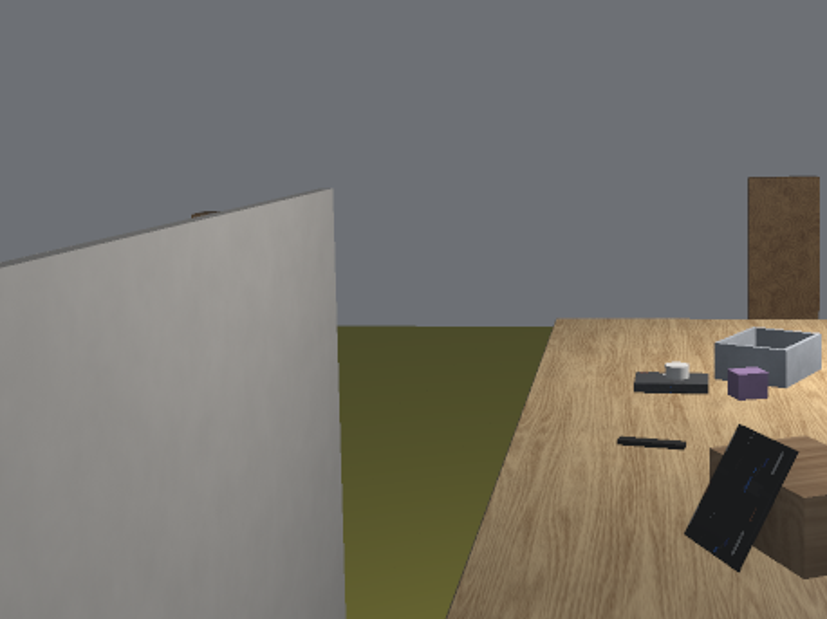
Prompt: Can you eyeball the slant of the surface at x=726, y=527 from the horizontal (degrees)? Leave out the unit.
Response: 59

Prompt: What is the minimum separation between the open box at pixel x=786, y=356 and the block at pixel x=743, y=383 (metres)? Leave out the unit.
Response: 0.03

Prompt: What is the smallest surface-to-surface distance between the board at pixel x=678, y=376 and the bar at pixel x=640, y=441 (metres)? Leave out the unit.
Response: 0.19

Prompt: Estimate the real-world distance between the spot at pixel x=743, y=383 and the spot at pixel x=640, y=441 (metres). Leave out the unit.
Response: 0.21

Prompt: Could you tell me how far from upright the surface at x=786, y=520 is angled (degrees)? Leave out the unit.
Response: 0

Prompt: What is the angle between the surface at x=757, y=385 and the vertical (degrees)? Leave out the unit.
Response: 0

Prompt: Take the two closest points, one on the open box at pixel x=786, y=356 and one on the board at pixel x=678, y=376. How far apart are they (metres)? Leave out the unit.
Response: 0.02

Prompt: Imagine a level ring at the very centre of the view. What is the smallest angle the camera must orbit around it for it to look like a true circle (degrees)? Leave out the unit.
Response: 80

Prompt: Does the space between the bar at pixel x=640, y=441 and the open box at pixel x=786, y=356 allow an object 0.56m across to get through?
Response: no

